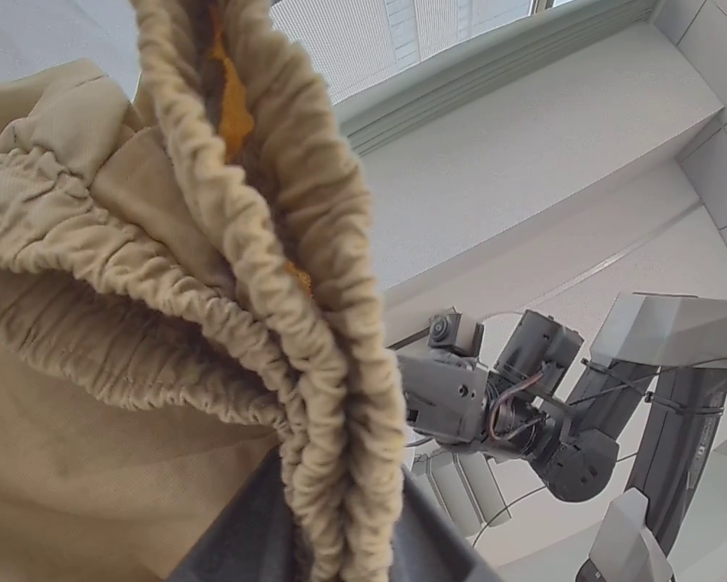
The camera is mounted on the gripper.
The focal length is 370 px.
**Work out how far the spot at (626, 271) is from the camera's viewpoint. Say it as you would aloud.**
Eight feet

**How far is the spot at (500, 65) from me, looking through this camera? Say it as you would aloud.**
Six feet

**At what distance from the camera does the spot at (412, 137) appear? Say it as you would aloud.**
Seven feet

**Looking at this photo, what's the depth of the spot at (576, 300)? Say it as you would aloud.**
Eight feet

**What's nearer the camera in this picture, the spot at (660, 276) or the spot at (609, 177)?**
The spot at (609, 177)

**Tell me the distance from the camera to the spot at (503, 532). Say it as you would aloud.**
Eight feet

